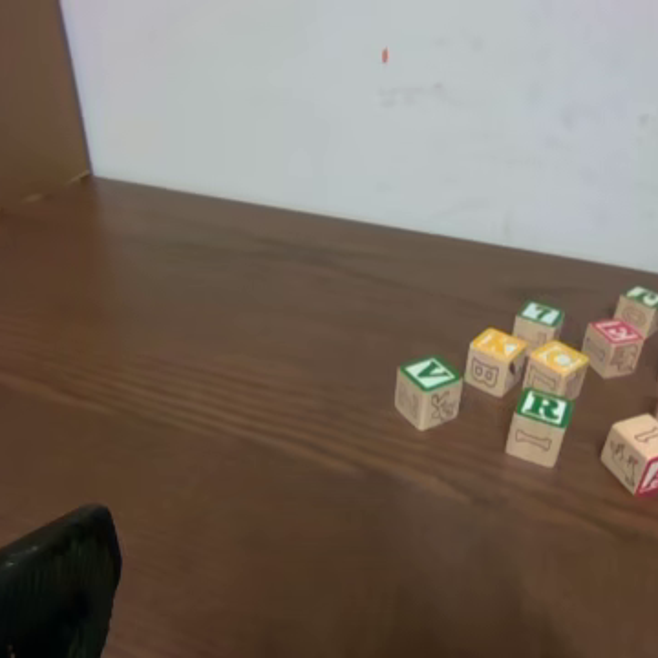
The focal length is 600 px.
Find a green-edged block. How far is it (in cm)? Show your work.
Position in the image: (543, 408)
Edges: (520, 400), (570, 415)
Size in pixels = sqrt((570 - 520)^2 + (415 - 400)^2) = 52 px
Real size: about 3.0 cm
Depth = focal length * real size / size in pixels = 600 * 3.0 / 52 = 34.6 cm
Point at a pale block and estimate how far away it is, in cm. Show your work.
Position in the image: (426, 375)
Edges: (428, 357), (428, 428)
Size in pixels = 428 - 357 = 71 px
Real size: about 4.4 cm
Depth = focal length * real size / size in pixels = 600 * 4.4 / 71 = 37.2 cm
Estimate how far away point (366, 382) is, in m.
0.402
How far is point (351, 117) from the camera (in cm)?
59.8
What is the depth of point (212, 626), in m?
0.250
